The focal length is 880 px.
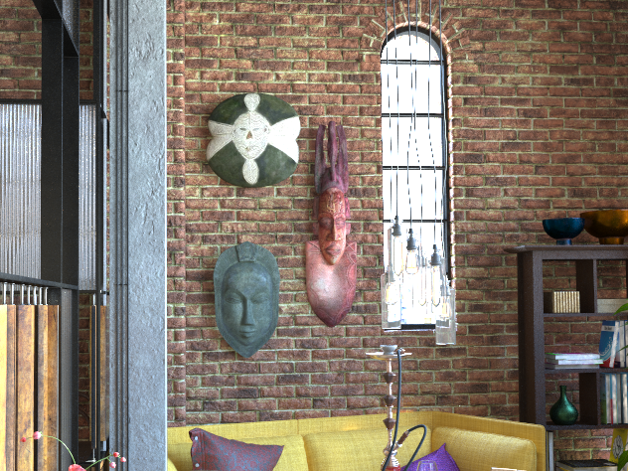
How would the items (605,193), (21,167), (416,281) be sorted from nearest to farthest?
(21,167)
(416,281)
(605,193)

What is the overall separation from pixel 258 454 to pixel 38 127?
6.23 ft

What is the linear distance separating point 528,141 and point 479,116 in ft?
1.06

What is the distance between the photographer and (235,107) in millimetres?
4789

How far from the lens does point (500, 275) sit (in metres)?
5.05

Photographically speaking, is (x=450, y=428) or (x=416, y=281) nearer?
(x=416, y=281)

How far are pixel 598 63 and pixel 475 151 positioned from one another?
92 centimetres

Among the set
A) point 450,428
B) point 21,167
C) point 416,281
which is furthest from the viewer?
point 450,428

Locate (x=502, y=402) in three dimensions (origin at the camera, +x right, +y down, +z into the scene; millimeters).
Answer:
(1071, 952, 4993)

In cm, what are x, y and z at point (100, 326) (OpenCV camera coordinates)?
(-79, 34, 322)

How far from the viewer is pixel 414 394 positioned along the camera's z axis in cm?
493

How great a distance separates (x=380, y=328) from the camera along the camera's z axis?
4.93 metres

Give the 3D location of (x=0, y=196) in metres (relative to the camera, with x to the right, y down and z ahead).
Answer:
(-1.08, -0.14, 2.99)

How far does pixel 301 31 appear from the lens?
5000 mm

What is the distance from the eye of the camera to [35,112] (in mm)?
3034

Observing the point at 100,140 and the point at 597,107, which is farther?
the point at 597,107

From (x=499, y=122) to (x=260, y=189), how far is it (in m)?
1.44

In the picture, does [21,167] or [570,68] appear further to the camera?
[570,68]

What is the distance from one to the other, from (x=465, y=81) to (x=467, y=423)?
194cm

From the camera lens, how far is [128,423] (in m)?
3.22

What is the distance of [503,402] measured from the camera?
4992 mm

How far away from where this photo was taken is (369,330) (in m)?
4.92

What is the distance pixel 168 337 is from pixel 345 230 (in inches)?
45.8
